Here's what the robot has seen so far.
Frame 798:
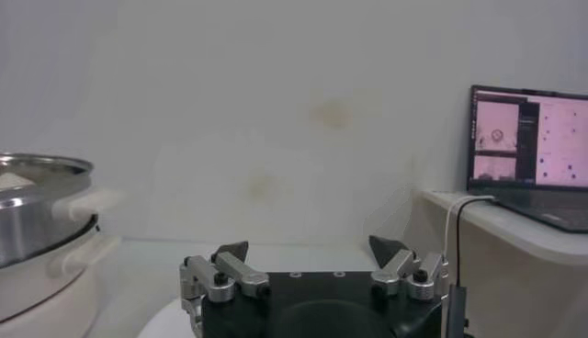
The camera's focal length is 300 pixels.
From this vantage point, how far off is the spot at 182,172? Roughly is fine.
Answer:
Approx. 68 centimeters
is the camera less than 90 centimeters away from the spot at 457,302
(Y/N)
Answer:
Y
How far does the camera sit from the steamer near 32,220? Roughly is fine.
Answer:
Approx. 30 centimeters
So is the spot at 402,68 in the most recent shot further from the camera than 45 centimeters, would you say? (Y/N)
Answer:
Y
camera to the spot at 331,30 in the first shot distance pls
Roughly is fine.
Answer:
Approx. 67 centimeters
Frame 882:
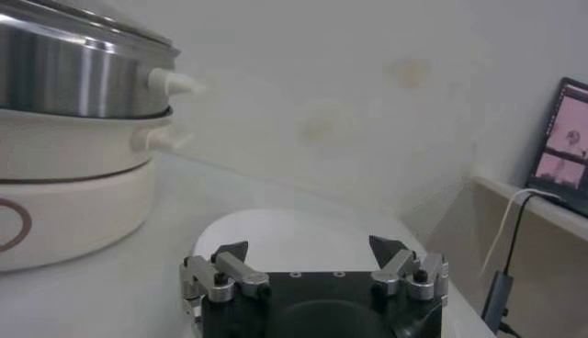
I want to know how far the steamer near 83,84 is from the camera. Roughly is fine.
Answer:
Approx. 24 centimeters
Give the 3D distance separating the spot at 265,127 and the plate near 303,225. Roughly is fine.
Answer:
Approx. 26 centimeters
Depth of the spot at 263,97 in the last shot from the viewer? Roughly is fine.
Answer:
Approx. 64 centimeters
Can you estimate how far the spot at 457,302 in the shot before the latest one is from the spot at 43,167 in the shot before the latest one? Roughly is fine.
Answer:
Approx. 73 centimeters
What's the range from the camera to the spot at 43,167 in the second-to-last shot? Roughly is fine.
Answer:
Approx. 47 centimeters
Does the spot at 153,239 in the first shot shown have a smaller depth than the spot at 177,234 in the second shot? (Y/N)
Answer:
N
